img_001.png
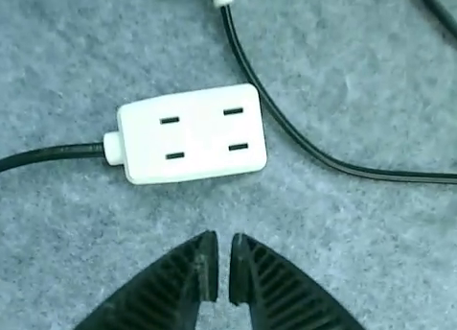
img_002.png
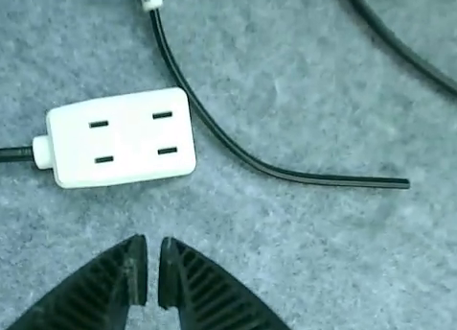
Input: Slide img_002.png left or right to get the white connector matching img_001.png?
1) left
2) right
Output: 2
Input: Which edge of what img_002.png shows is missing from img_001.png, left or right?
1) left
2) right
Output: 2
